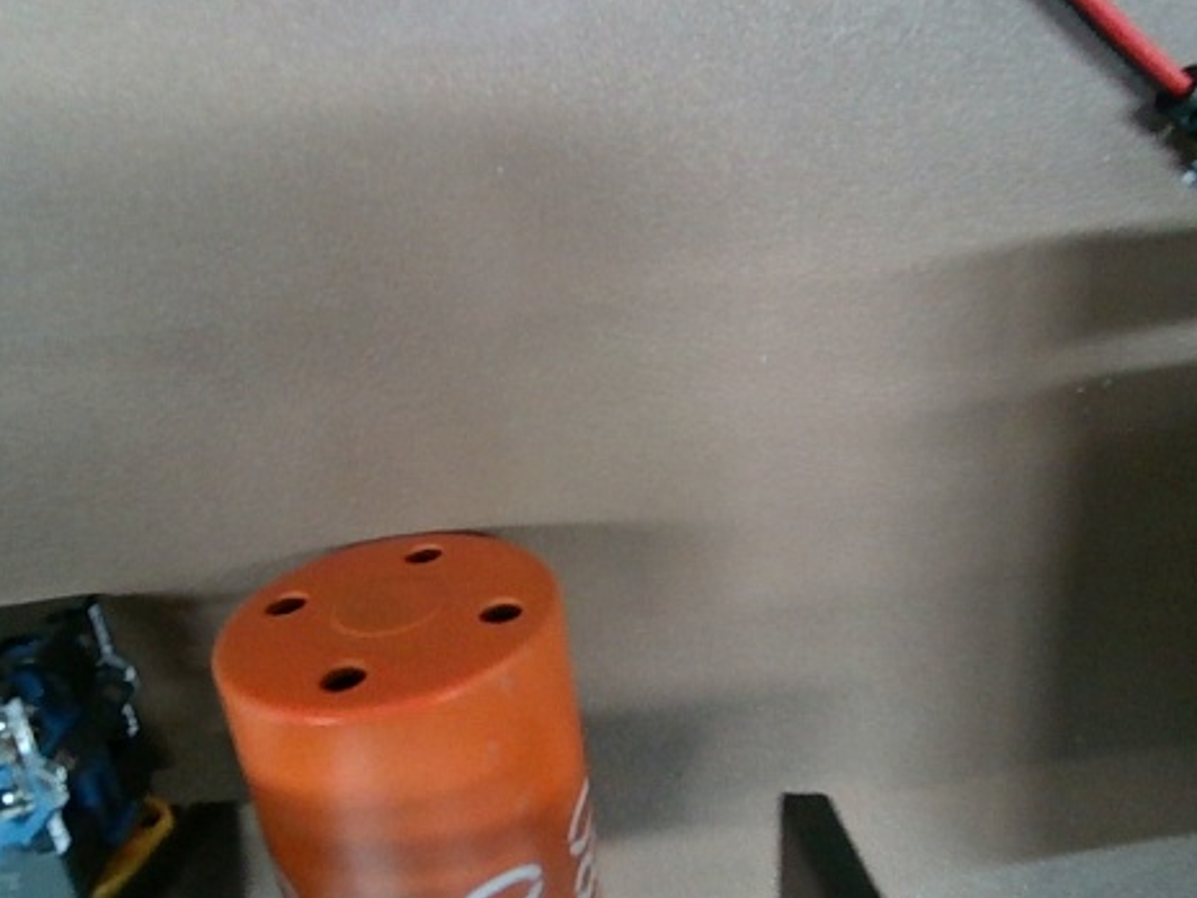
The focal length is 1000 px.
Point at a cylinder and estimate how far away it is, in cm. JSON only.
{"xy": [395, 685], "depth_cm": 11.6}
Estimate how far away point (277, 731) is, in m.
0.115
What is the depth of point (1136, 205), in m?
0.140
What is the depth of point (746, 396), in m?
0.146
